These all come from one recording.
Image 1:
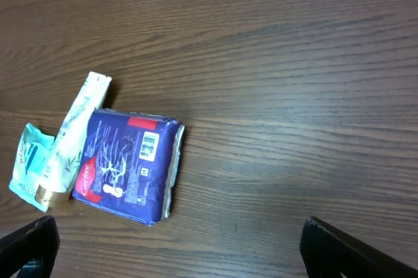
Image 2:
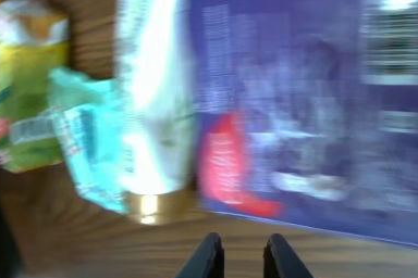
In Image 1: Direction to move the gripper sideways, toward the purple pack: left.
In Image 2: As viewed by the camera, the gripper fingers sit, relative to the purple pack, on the left.
